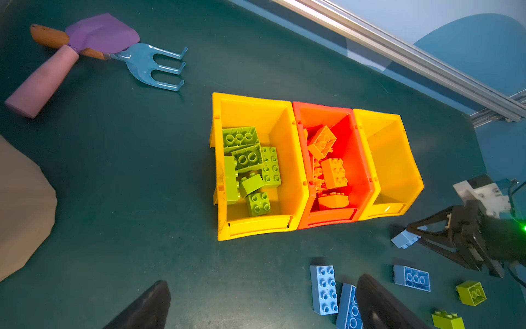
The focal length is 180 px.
Question: When a scanner sweeps this picture from top to bottom, does it reach the blue brick at pixel (322, 273) earlier than the lime green lego at pixel (271, 175)?
Answer: no

Question: If you need the longer item, which of the blue brick at pixel (322, 273) or the yellow bin at pixel (238, 111) should you not choose?
Answer: the blue brick

